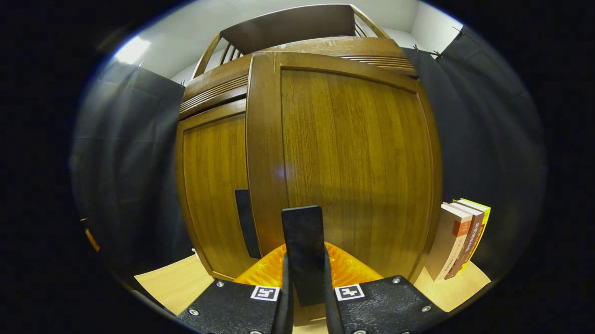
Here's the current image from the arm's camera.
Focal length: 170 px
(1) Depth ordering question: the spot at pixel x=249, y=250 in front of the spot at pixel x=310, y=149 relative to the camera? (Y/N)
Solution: N
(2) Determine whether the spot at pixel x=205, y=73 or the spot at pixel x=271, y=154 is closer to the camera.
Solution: the spot at pixel x=271, y=154
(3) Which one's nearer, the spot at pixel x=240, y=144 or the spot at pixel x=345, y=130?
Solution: the spot at pixel x=345, y=130
